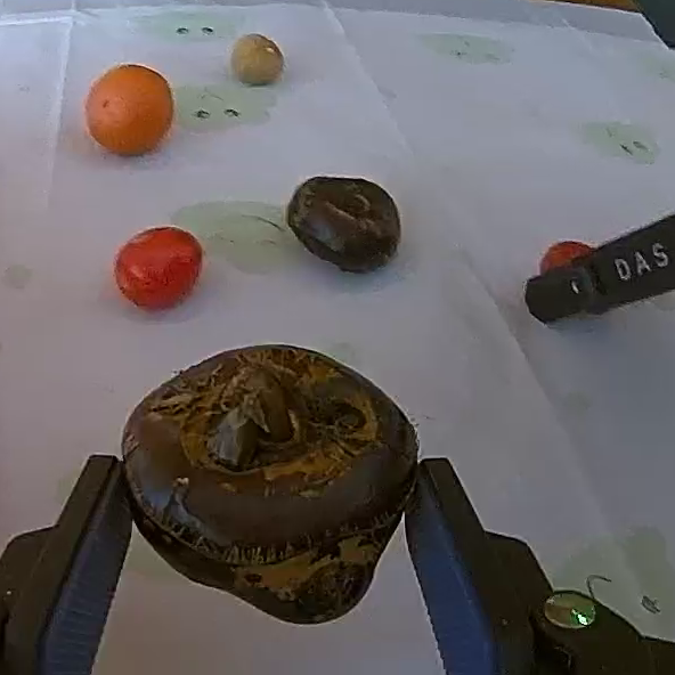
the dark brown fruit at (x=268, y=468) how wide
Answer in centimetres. 4.5 centimetres.
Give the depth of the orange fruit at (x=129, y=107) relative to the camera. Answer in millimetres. 281 millimetres.
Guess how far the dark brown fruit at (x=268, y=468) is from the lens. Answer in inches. 3.9 inches.
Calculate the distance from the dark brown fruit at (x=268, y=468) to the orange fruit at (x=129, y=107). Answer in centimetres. 21.6 centimetres.
